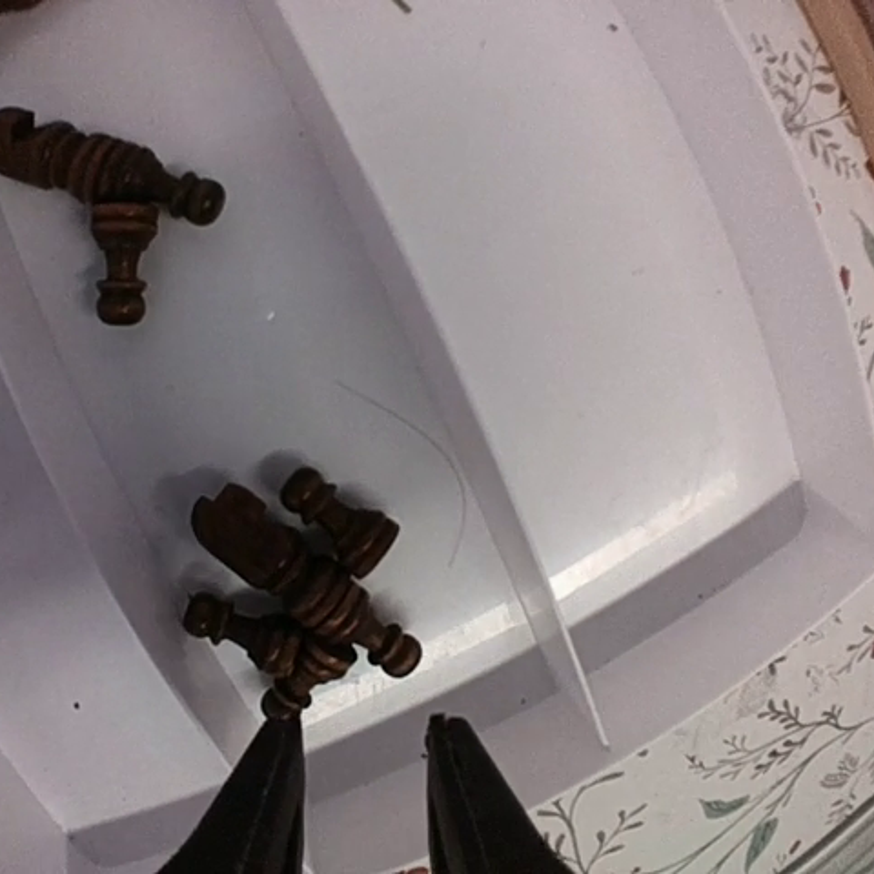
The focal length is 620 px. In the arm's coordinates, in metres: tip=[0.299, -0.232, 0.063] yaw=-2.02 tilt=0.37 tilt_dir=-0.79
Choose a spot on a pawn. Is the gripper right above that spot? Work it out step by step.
Pawn: pixel (363, 536)
Spot straight below the gripper: (342, 633)
Error right in the picture ~ 0.006 m
Error up in the picture ~ 0.023 m
Picture right, in the arm's axes = (cos(yaw), sin(yaw)) = (cos(-2.02), sin(-2.02)) = (-0.434, -0.901)
Picture up, in the arm's axes = (-sin(yaw), cos(yaw)) = (0.901, -0.434)
Move = error right * picture right + error up * picture up = 0.006 * (-0.434, -0.901) + 0.023 * (0.901, -0.434) = (0.018, -0.015) m
Target = tip + move = (0.299, -0.232) + (0.018, -0.015) = (0.317, -0.247) m
Distance to move = sqrt(0.018**2 + (-0.015)**2) = 0.023 m
Lined up (within 0.02 m)? 0.023 >= 0.02, so no
